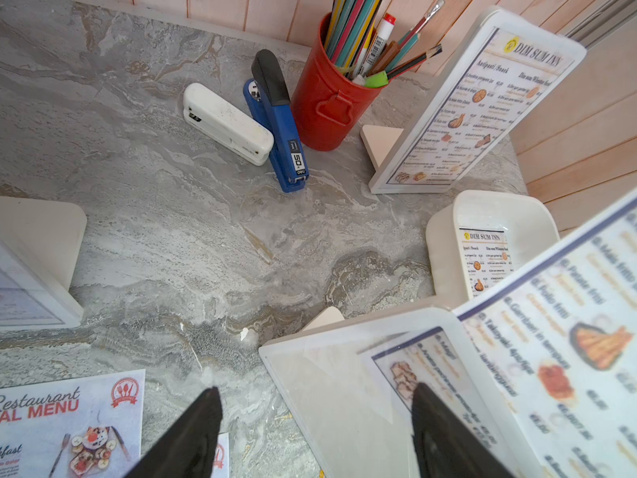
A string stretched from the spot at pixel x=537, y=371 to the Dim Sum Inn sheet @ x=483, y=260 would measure 38.3 centimeters.
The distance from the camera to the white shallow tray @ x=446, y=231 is 36.4 centimeters.
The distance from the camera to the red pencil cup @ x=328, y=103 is 30.2 centimeters.
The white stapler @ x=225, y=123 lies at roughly 29.4 centimeters from the camera.
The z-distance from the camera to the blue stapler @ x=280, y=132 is 31.1 centimeters.
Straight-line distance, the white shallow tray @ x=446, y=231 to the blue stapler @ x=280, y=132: 24.7 centimeters.
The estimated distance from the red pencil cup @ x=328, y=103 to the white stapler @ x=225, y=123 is 11.5 centimeters.
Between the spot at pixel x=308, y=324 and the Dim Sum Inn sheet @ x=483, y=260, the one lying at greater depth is the Dim Sum Inn sheet @ x=483, y=260.
